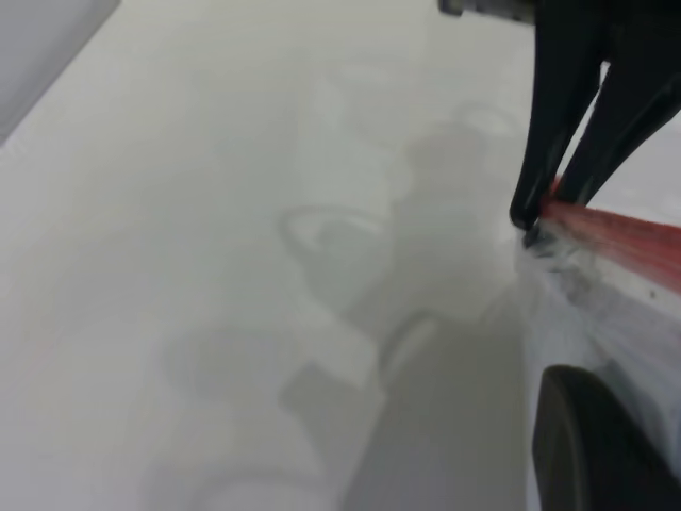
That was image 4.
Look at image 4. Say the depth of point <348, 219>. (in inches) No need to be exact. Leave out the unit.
13
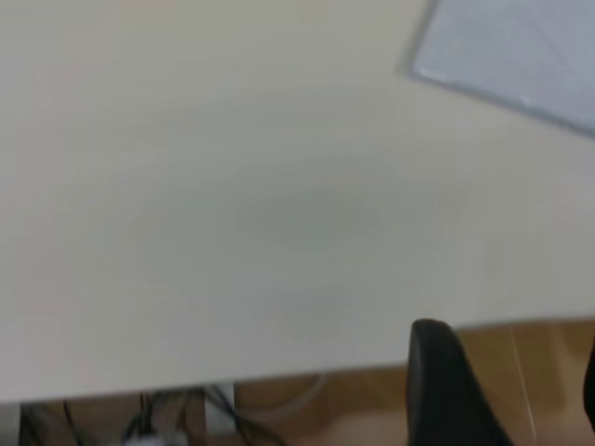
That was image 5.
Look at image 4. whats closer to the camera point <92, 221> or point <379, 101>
point <92, 221>
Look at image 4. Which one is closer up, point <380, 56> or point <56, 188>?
point <56, 188>
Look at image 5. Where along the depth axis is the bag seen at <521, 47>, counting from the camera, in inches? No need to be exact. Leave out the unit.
21
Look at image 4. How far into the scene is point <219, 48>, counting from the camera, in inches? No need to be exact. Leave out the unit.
14
